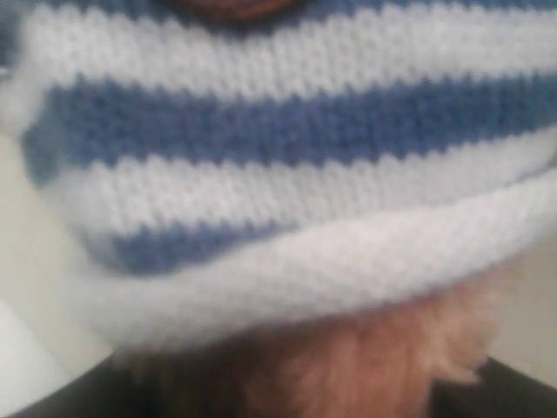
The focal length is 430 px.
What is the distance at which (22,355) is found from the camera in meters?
0.52
